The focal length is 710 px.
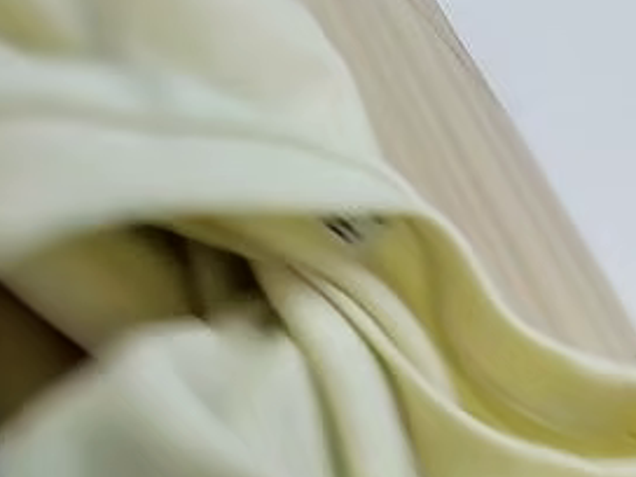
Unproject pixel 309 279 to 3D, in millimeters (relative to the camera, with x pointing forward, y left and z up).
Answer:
(133, 2, -8)

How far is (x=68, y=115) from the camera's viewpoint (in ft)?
0.38

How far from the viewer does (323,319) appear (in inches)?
5.04

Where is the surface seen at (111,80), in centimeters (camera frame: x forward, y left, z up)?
(13.1, 3.7, 2.8)

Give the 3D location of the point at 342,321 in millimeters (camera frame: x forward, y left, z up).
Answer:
(131, -5, -15)

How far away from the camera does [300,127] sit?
150 mm

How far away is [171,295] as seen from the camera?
0.398ft

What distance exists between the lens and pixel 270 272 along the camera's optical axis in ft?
0.43

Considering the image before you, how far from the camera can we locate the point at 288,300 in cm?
12.8

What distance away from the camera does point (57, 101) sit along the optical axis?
0.388ft

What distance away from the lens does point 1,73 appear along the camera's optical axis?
11.8 cm

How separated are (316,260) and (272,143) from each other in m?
0.02

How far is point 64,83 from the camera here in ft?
0.40
